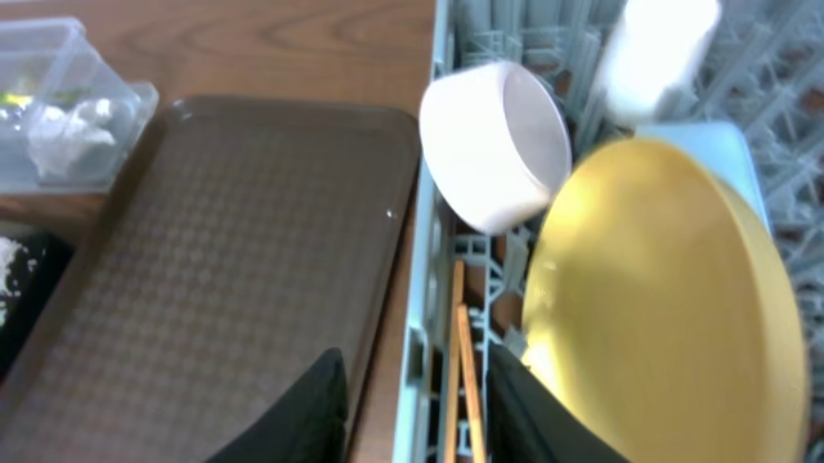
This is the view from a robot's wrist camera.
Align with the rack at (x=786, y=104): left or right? Right
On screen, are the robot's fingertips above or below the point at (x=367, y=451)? Above
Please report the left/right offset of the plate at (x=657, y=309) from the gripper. Right: 11.2 cm
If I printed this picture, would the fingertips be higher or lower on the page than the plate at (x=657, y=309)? Lower
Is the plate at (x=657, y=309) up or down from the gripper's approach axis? Down
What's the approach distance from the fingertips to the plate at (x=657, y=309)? 8.4 cm
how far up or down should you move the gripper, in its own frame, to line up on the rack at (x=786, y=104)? Up: 2.6 cm
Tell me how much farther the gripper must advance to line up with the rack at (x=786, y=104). 26.5 cm
